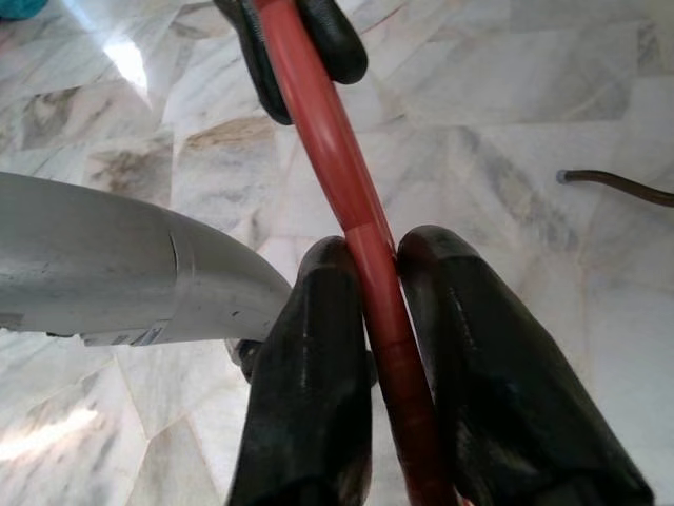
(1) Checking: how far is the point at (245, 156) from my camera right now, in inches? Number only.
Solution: 44.8
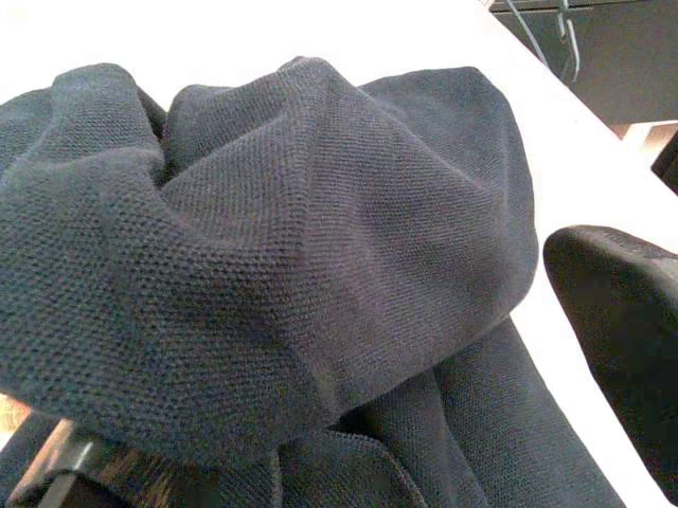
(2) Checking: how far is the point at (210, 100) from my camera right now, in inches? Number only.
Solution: 3.0
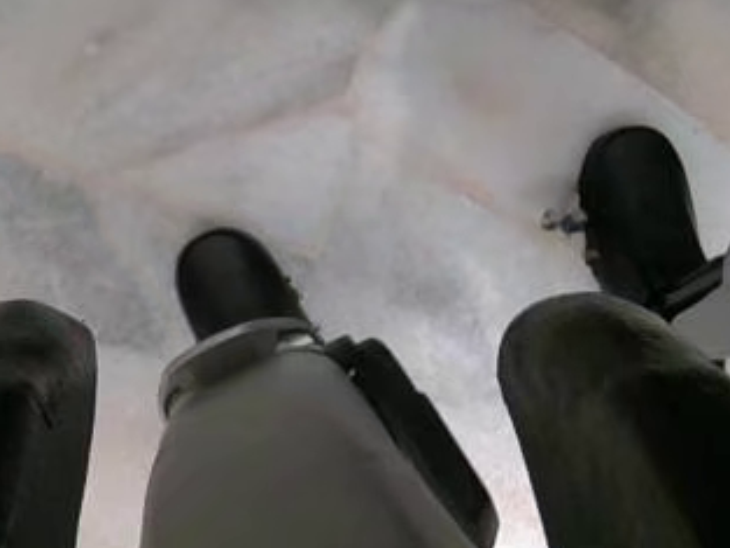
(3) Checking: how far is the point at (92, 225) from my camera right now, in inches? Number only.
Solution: 24.0
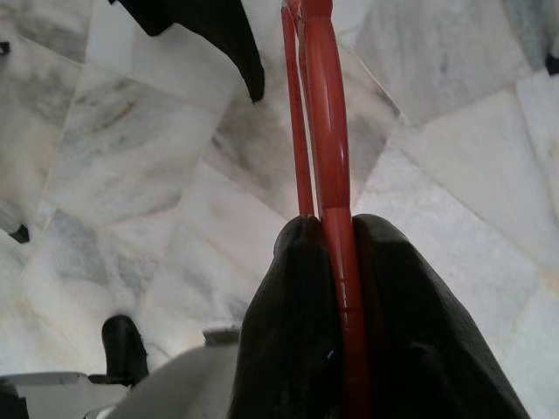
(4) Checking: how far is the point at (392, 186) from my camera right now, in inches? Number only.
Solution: 25.8
